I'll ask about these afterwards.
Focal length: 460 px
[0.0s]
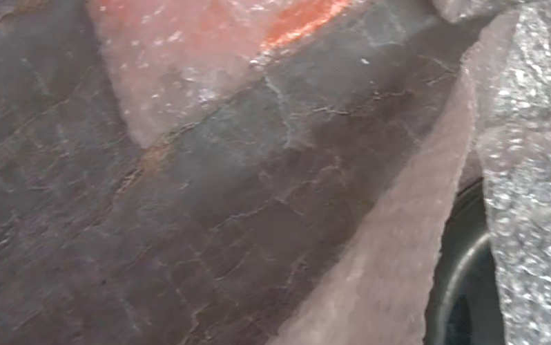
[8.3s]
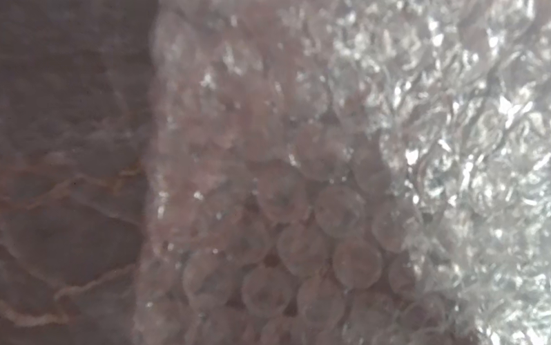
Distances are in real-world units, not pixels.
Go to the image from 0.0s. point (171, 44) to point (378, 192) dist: 104 mm
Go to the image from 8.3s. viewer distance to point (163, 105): 99 mm
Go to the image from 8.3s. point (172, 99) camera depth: 98 mm
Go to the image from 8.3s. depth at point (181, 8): 97 mm
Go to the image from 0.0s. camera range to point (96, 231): 244 mm
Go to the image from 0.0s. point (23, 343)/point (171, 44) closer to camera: Point (171, 44)
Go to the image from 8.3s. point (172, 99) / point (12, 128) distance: 28 mm
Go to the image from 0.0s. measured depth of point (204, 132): 243 mm
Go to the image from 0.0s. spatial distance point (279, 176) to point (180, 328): 74 mm
